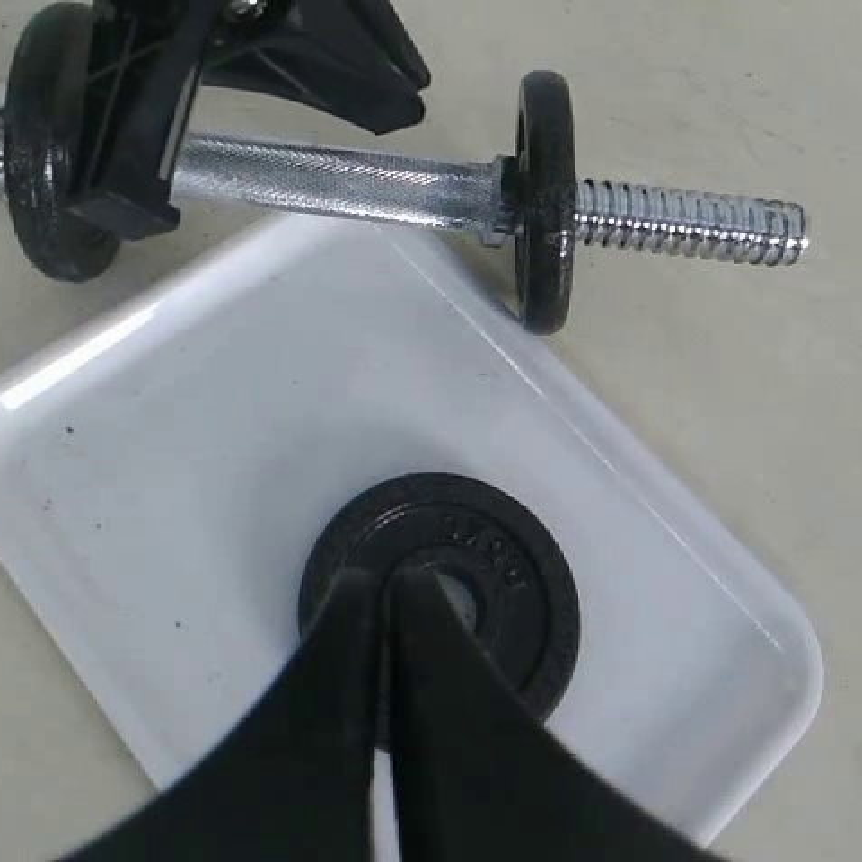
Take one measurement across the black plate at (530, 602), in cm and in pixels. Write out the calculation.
True size ≈ 9.0 cm
Edges: (319, 535), (579, 624)
Size in pixels = sqrt((579 - 319)^2 + (624 - 535)^2) = 275 px
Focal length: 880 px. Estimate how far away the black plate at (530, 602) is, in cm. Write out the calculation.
Depth = focal length * true size / size in pixels = 880 * 9.0 / 275 = 28.8 cm
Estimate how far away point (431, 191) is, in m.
0.302
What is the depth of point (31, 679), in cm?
27.3
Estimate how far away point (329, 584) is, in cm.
28.6
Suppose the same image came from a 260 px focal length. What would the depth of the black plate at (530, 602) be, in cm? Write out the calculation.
Depth = focal length * true size / size in pixels = 260 * 9.0 / 275 = 8.5 cm
